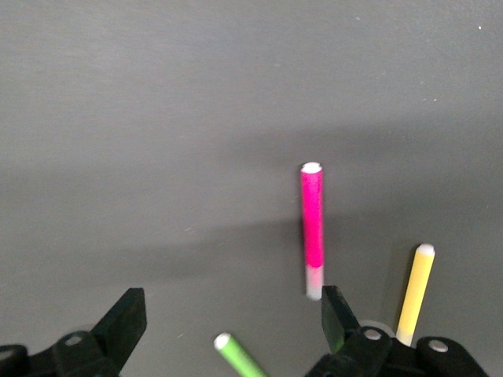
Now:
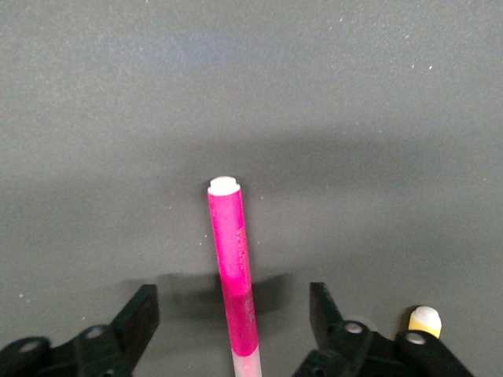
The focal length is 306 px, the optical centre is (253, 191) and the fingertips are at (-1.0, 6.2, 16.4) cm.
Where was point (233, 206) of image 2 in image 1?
[316, 180]
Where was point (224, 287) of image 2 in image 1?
[305, 230]
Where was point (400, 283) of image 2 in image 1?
[410, 229]
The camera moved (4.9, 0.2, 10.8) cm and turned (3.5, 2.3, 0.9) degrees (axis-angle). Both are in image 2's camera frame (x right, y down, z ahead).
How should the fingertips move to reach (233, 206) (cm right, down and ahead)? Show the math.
Match in image 1: (316, 180)
Lens distortion: small
With the camera's turn undone = (316, 180) rotated by (-3.5, -2.3, -0.9) degrees = (303, 198)
Disparity in x = 303 − 233 = 70 px
Pixels from centre = 303 − 253 = 50 px
Depth = (focal length × move right − pixels from centre × move ahead) ÷ disparity = (306 × 4.9 − 50 × 10.8) ÷ 70 = (1499.4 − 540) ÷ 70 = 959.4 ÷ 70 = 13.7 cm
Right of the camera = (x − centre x) × depth ÷ focal length = (233 − 253) × 13.7 ÷ 306 = -0.9 cm
Down from the camera = (y − centre y) × depth ÷ focal length = (206 − 191) × 13.7 ÷ 306 = 0.7 cm
Offset = (right, down, depth) − fingertips = (-0.9, 0.7, 13.7) − (-1.0, 6.2, 16.4) = (0.1, -5.5, -2.7) cm
Between the fingers? no
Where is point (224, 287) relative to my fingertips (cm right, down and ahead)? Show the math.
Match in image 1: (305, 230)
Lens distortion: small
With the camera's turn undone = (305, 230) rotated by (-3.5, -2.3, -0.9) degrees = (294, 248)
Disparity in x = 294 − 224 = 70 px
Pixels from centre = 294 − 253 = 41 px
Depth = (focal length × move right − pixels from centre × move ahead) ÷ disparity = (306 × 4.9 − 41 × 10.8) ÷ 70 = (1499.4 − 442.8) ÷ 70 = 1056.6 ÷ 70 = 15.1 cm
Right of the camera = (x − centre x) × depth ÷ focal length = (224 − 253) × 15.1 ÷ 306 = -1.4 cm
Down from the camera = (y − centre y) × depth ÷ focal length = (287 − 191) × 15.1 ÷ 306 = 4.7 cm
Offset = (right, down, depth) − fingertips = (-1.4, 4.7, 15.1) − (-1.0, 6.2, 16.4) = (-0.4, -1.5, -1.3) cm
Between the fingers? maybe
